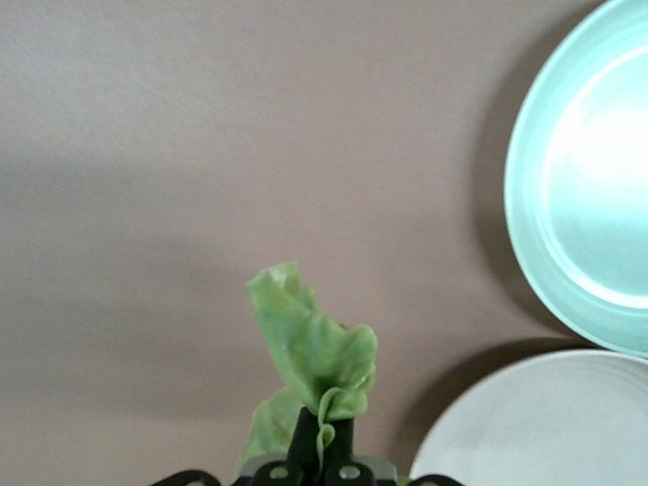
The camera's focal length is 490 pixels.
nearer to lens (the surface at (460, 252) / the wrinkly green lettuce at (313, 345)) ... wrinkly green lettuce at (313, 345)
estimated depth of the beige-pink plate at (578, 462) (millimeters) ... 284
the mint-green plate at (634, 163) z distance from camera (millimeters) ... 252
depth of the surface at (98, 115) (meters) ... 0.272
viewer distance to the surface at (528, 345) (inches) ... 11.1
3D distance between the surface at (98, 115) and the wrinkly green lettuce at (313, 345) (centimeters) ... 20.1
